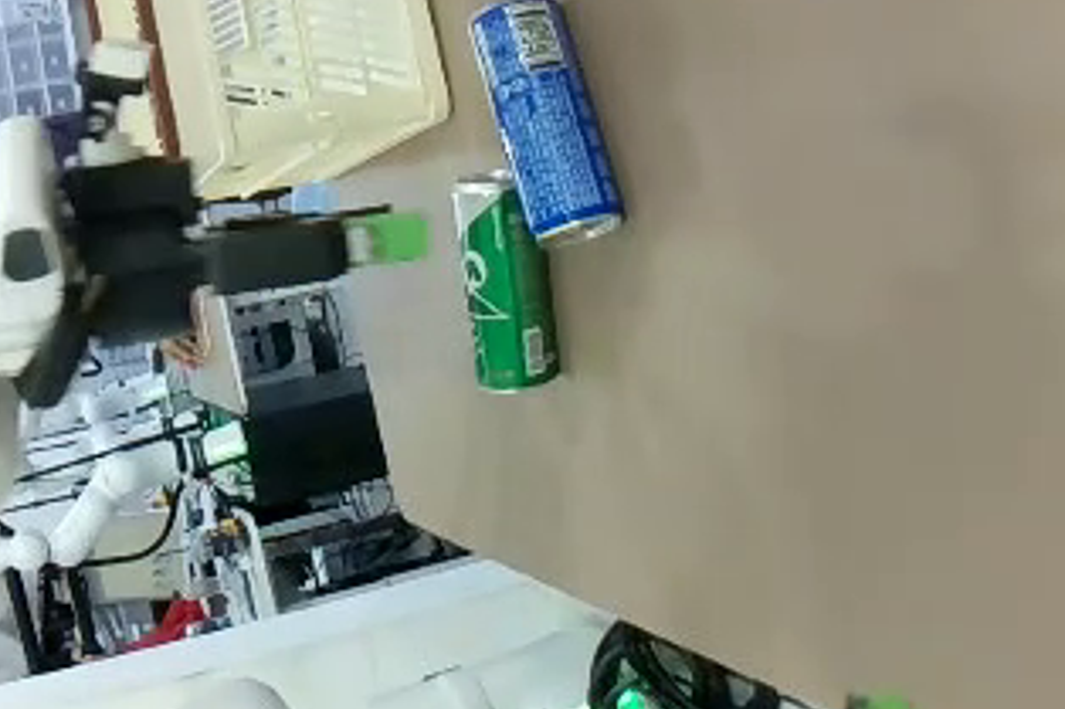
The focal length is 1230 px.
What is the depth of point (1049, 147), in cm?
34.0
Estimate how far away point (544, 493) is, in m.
0.822
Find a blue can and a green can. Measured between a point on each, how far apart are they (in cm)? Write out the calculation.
Blue can: pixel (524, 39), depth ≈ 63.1 cm
Green can: pixel (483, 201), depth ≈ 72.0 cm
Offset across the image ≈ 7.8 cm
Depth offset = 72.0 - 63.1 = 8.9 cm
Distance = √(offset across the image² + depth offset²) = √(7.8² + 8.9²) = 11.8 cm
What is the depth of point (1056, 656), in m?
0.375
